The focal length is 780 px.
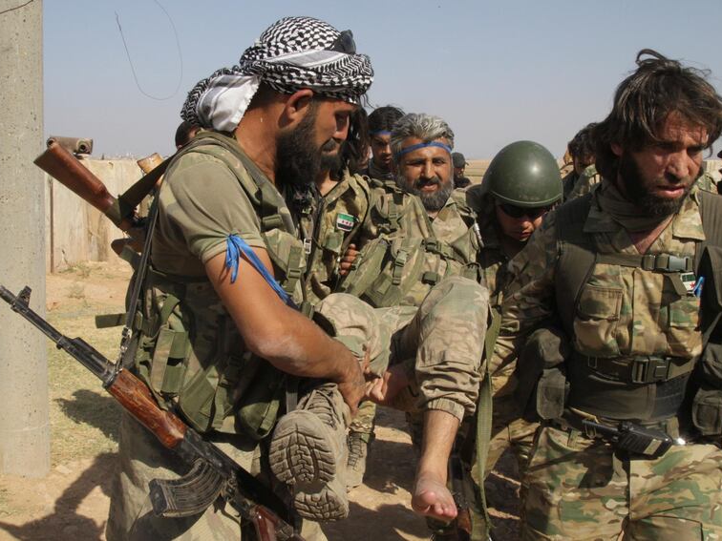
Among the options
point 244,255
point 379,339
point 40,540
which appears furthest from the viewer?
point 40,540

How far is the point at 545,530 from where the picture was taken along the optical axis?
342 cm

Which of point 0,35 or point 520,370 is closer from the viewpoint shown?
point 520,370

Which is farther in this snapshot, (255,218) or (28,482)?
(28,482)

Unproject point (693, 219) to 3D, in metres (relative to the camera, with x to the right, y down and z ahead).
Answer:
(1.44, -0.22, 3.34)

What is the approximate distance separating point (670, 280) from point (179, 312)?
2034 millimetres

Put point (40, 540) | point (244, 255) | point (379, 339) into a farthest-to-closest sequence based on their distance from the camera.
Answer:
point (40, 540)
point (379, 339)
point (244, 255)

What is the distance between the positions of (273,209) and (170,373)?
2.06 feet

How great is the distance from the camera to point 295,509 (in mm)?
2572

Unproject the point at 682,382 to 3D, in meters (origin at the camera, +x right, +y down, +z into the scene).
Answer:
(1.42, 0.49, 3.42)

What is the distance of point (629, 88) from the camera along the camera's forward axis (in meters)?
3.43

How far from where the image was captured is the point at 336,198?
522 cm

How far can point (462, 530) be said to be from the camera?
4.33m

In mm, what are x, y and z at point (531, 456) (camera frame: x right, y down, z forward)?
(783, 855, 3559)

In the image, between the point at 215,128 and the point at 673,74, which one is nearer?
the point at 215,128

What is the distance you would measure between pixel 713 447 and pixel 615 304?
2.57ft

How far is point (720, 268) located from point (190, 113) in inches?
124

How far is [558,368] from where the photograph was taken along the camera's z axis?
3497mm

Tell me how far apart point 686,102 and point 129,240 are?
9.14ft

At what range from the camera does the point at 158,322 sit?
2.52 m

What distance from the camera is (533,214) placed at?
15.0 feet

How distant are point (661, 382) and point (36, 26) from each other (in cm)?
398

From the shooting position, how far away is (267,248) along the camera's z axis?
242 centimetres
